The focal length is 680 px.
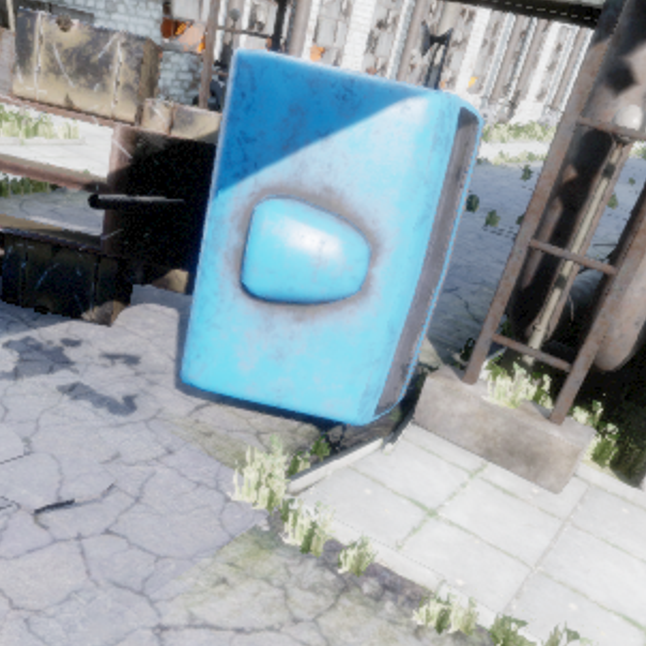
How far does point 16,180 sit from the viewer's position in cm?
1253

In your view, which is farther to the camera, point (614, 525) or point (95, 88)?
point (95, 88)

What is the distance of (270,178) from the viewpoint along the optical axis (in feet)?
19.1

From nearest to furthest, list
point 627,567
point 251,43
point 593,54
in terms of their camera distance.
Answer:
point 627,567
point 593,54
point 251,43

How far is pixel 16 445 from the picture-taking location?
565 cm

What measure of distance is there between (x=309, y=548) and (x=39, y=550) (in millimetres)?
2045

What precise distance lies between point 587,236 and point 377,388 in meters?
3.07

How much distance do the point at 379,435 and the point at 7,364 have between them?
4.01 metres

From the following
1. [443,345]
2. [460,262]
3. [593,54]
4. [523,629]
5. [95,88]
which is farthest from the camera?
[460,262]

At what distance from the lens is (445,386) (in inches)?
296

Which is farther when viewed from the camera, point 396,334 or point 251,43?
point 251,43

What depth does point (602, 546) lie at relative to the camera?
636 cm

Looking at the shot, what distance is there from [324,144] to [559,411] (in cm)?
363

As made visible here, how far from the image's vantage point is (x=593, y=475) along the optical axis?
7.42 m

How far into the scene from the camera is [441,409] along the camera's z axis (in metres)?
7.60

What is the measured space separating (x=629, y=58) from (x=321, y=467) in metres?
4.77

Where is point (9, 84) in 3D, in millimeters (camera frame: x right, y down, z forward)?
(-3721, -2713, 8544)

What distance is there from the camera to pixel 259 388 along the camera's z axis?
612 centimetres

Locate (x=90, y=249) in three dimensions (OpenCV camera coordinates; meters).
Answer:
(-2.69, -0.79, 8.01)

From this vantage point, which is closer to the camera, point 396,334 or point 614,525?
point 396,334

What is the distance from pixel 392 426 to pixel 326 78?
3645mm

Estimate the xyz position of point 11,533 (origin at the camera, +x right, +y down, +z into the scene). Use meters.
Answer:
(-2.31, 1.55, 4.72)

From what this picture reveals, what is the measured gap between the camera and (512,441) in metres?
7.22
